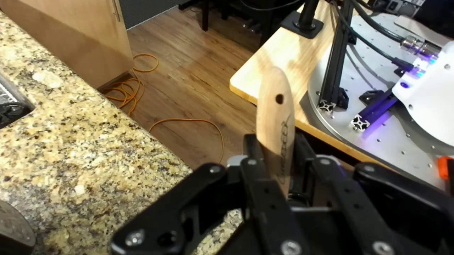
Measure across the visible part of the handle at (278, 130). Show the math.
Actual size ~ 2.3 cm
Endpoints: (256, 129), (294, 131)
Size in pixels = sqrt((294 - 256)**2 + (131 - 129)**2) = 38 px
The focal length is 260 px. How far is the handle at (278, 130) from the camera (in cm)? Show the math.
Distance = focal length * actual size / size in pixels = 260 * 2.3 / 38 = 15.7 cm
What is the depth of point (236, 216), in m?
0.369
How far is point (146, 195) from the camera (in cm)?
37.7
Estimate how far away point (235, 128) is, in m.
1.523
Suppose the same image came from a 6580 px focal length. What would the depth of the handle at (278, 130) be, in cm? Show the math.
Distance = focal length * actual size / size in pixels = 6580 * 2.3 / 38 = 398.3 cm
